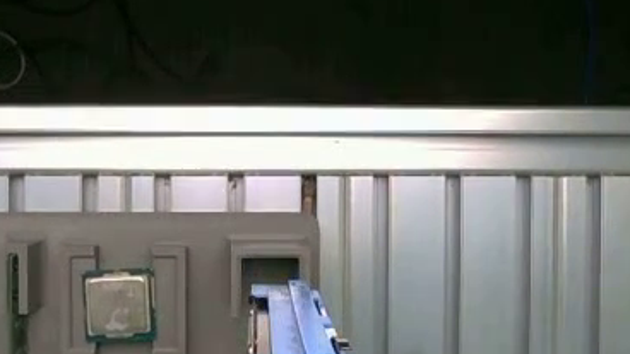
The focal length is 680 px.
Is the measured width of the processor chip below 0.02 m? Nope.
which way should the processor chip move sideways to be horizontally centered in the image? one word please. Right.
